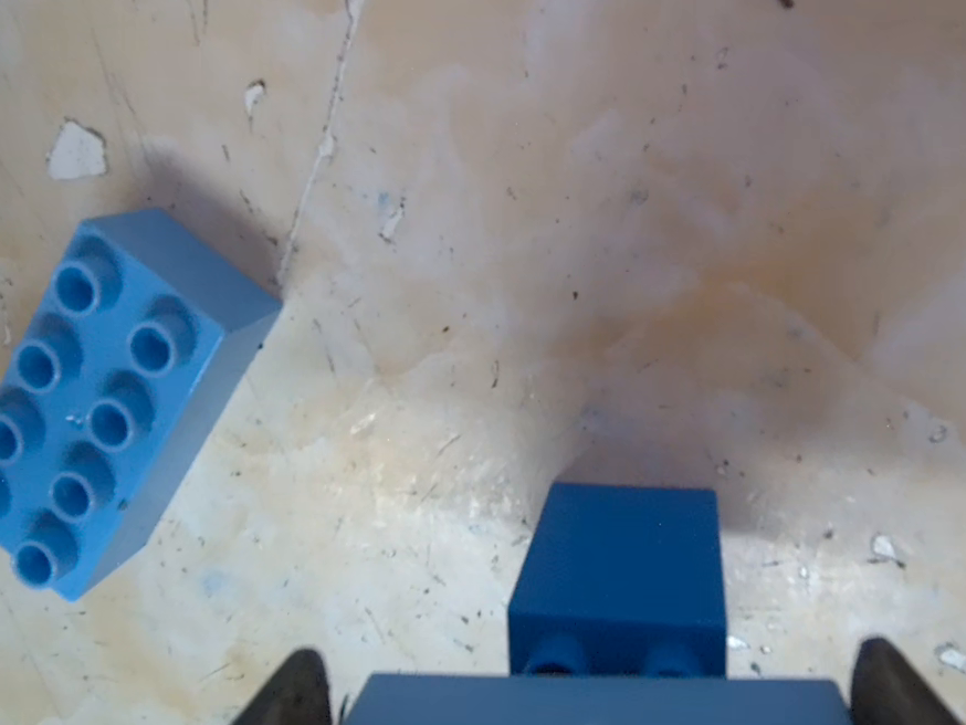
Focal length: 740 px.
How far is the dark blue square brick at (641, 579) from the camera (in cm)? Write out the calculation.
Real size ≈ 3.1 cm
Edge pixels: (519, 578), (723, 581)
Size in the image = √((723 − 519)² + (581 − 578)²) = 204 px
Distance = focal length × real size ÷ size in the image = 740 × 3.1 ÷ 204 = 11.2 cm
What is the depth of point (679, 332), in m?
0.14
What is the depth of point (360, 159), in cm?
14.0
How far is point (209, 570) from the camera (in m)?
0.16
